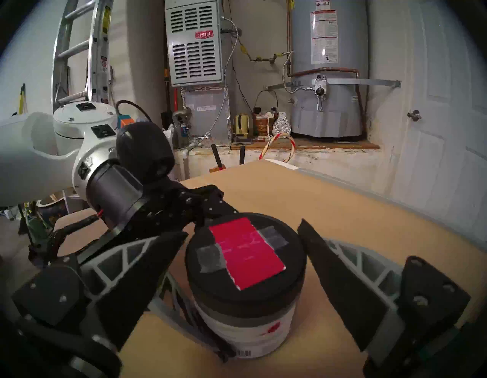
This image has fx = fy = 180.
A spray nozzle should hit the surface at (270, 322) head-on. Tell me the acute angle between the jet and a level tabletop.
Approximately 1°
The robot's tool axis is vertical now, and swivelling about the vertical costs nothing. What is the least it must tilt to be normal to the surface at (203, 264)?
Approximately 9°
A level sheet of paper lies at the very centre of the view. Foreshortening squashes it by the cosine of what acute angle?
Approximately 62°
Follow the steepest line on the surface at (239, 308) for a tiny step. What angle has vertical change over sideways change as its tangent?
Approximately 82°
